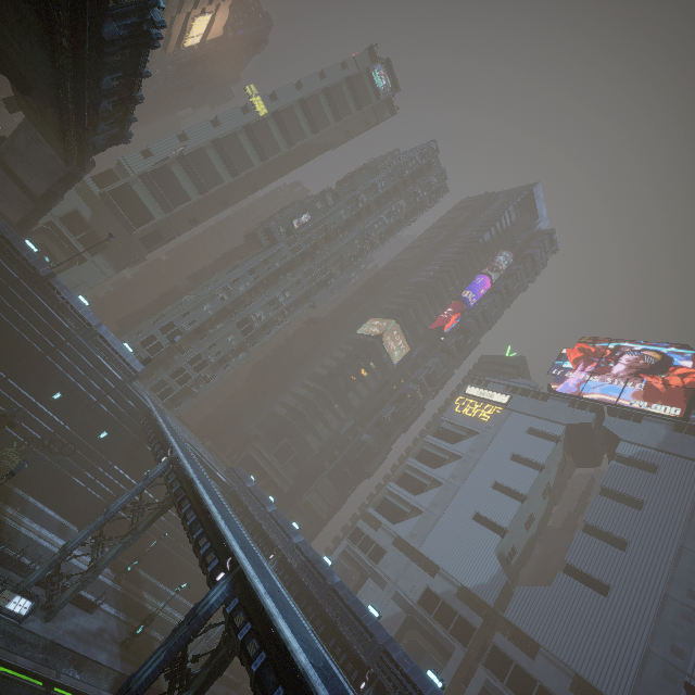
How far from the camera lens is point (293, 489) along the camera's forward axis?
209 ft

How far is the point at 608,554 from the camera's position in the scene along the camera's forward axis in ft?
138

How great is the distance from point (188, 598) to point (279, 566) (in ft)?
56.7

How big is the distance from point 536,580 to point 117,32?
106708mm

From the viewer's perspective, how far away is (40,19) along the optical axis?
13.1m

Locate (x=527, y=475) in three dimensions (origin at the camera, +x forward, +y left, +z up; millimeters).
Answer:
(54219, -28041, -19908)

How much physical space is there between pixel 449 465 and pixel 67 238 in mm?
67259

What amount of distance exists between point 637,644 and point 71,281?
7769cm

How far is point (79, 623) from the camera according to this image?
24484 millimetres

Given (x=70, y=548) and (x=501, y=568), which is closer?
(x=70, y=548)

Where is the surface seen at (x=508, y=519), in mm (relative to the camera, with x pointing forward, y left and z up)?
(50312, -23348, -24920)

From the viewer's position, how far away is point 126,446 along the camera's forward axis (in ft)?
117

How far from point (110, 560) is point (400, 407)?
5572cm

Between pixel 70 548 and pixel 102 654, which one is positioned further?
pixel 102 654

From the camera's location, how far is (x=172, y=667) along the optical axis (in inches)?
569

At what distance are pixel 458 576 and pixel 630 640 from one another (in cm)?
1825

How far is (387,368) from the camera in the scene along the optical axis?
7731 cm

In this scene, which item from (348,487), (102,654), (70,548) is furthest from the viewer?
(348,487)

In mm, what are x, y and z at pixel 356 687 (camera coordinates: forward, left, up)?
(22812, -606, -22349)

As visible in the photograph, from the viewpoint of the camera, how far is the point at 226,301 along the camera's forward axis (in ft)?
176

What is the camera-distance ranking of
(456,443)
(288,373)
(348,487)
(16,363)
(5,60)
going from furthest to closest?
(288,373), (348,487), (456,443), (16,363), (5,60)

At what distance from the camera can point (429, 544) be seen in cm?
5266

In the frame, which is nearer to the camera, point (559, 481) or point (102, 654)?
point (102, 654)
